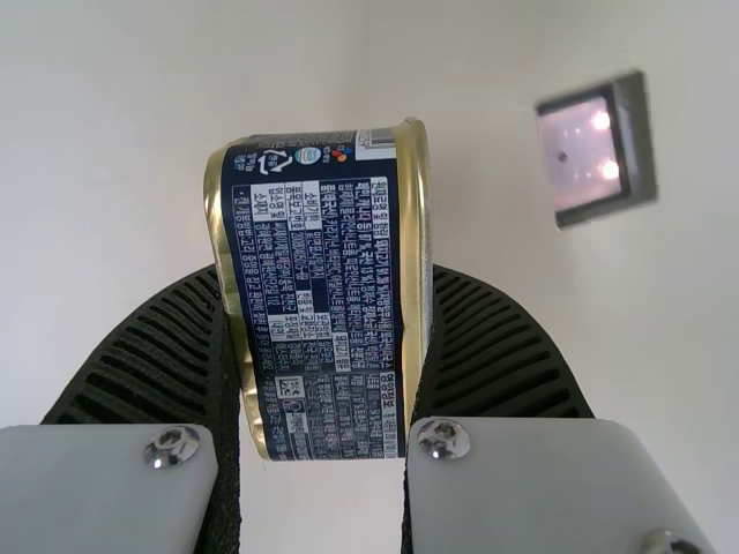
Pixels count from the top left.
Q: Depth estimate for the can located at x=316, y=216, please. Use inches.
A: roughly 3.6 in
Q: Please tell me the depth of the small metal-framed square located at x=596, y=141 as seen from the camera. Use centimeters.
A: roughly 20.8 cm
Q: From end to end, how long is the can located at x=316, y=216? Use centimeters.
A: roughly 7.8 cm
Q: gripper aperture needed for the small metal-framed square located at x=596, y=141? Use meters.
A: roughly 0.051 m
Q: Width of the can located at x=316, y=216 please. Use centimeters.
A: roughly 4.5 cm
